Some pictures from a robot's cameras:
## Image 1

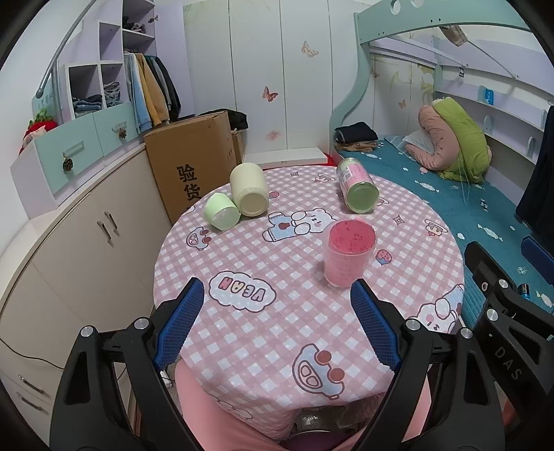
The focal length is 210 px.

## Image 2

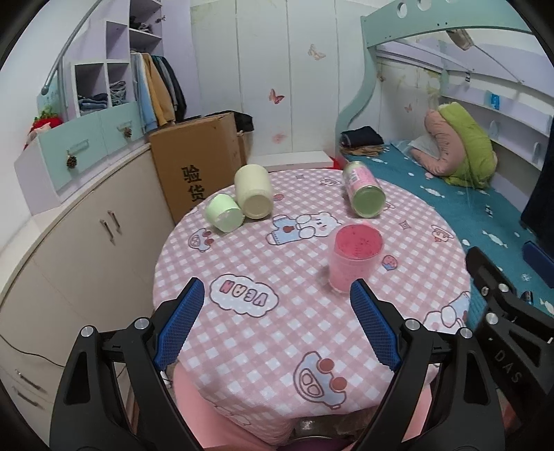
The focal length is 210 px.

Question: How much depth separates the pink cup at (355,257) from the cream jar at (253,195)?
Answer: 146 millimeters behind.

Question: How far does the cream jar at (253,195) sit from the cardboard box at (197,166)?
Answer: I get 846 millimeters.

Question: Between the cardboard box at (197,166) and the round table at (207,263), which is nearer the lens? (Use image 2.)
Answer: Should be the round table.

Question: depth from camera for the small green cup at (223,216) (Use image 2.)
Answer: About 359 millimeters.

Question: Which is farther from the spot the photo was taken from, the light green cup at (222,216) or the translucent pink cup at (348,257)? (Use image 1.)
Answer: The light green cup is farther.

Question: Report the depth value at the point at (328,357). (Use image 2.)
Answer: The point at (328,357) sits about 188 millimeters away.

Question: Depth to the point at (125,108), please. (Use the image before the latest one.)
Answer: Approximately 861 millimeters.

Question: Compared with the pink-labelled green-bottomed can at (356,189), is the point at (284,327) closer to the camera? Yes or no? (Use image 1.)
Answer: Yes.

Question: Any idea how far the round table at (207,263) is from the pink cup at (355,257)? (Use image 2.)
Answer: That's roughly 221 millimeters.

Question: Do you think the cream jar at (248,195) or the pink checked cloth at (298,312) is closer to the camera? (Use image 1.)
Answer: Pretty sure it's the pink checked cloth.

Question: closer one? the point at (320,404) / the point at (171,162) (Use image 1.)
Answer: The point at (320,404) sits closer.

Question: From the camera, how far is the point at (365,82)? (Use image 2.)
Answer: Estimated at 1387 millimeters.

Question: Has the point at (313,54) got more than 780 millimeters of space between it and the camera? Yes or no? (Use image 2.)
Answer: Yes.

